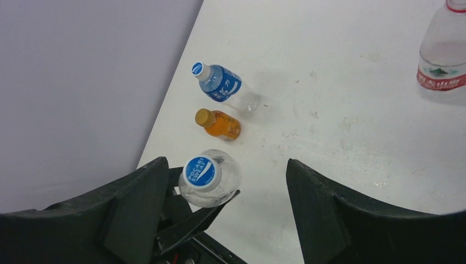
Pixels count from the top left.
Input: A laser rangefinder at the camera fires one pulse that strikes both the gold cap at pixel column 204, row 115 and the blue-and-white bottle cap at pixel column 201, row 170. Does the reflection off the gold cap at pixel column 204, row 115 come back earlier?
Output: no
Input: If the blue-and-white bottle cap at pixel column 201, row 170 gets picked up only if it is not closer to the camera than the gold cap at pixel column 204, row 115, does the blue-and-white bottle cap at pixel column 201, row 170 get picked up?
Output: no
